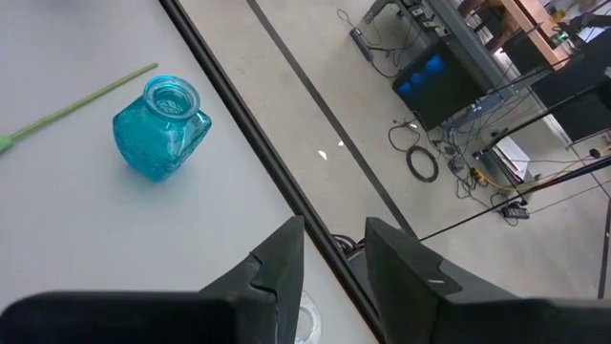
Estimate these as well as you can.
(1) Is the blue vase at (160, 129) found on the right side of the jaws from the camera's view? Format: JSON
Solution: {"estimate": false}
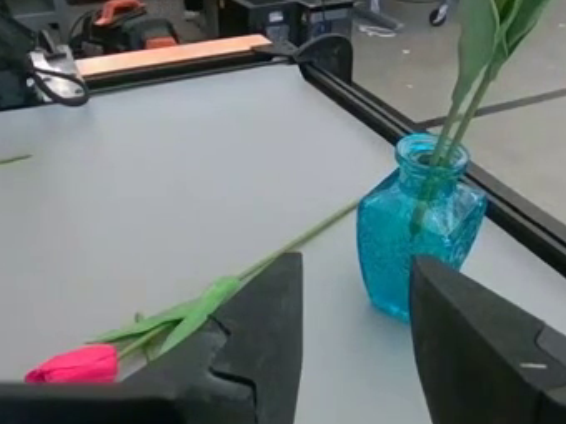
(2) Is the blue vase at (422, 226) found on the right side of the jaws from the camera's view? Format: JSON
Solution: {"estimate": true}
